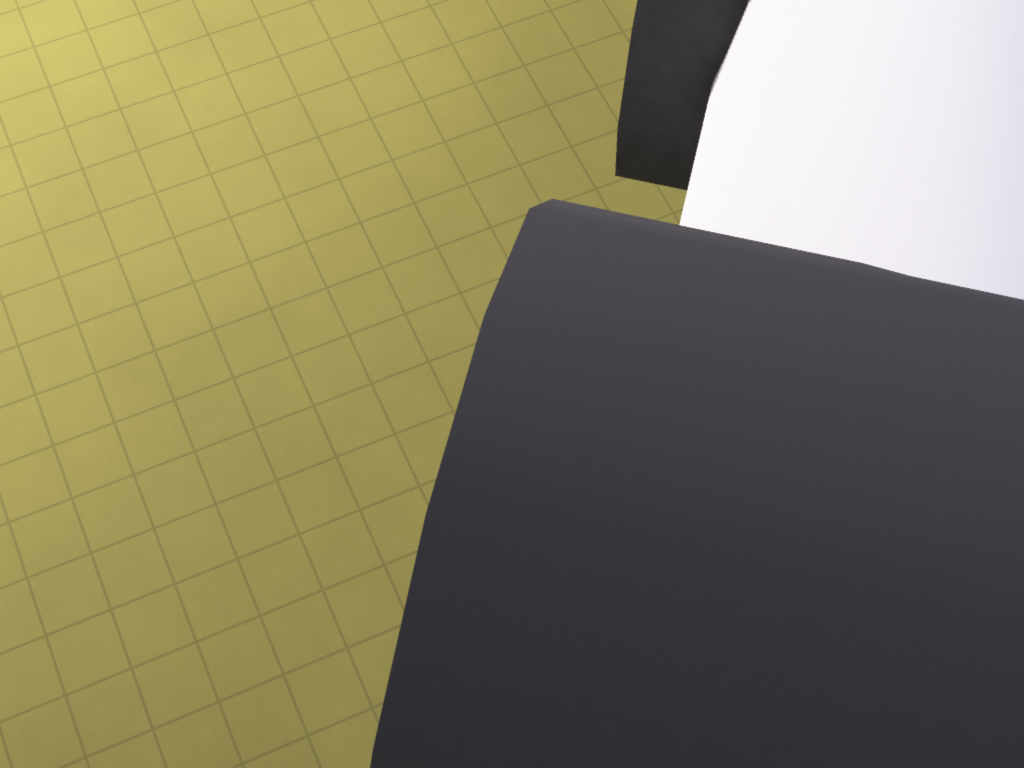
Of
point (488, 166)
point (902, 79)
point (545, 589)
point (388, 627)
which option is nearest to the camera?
point (545, 589)

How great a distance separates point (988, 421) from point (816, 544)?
2.4cm

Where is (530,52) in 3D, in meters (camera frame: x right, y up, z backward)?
(0.007, 0.119, -0.570)

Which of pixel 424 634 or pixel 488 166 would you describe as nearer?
pixel 424 634

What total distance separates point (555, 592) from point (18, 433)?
369 mm

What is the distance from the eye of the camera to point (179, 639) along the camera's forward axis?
18.20 inches

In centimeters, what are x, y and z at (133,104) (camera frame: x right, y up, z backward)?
(-13.3, 9.8, -55.7)

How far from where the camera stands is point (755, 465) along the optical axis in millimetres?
165

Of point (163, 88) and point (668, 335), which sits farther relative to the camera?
point (163, 88)

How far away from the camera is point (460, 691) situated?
161 millimetres

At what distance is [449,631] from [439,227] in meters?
0.38

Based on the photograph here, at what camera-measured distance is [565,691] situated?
0.16m

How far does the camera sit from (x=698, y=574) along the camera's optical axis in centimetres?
16.0

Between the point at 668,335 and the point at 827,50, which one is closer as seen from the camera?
the point at 668,335

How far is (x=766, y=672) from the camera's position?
0.519 feet

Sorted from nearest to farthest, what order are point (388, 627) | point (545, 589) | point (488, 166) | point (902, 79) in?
point (545, 589) → point (902, 79) → point (388, 627) → point (488, 166)

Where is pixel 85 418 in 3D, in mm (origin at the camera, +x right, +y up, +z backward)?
(-133, -11, -497)

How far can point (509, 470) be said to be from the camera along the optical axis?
6.49 inches

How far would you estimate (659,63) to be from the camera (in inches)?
12.25

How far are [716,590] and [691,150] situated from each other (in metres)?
0.18

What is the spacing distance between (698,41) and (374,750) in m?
0.18

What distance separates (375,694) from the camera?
455 millimetres

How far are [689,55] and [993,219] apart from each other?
0.346ft
